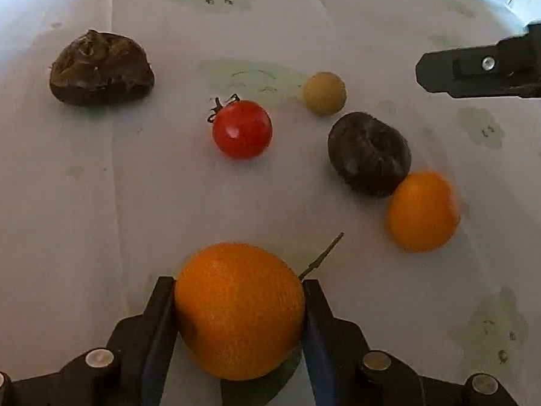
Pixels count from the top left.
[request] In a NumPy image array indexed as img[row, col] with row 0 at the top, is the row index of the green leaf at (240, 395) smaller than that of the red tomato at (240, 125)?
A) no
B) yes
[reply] A
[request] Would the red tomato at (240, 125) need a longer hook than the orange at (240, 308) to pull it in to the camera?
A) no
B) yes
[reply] B
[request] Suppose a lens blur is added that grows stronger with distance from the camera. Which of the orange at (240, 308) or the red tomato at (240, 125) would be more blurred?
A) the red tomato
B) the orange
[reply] A
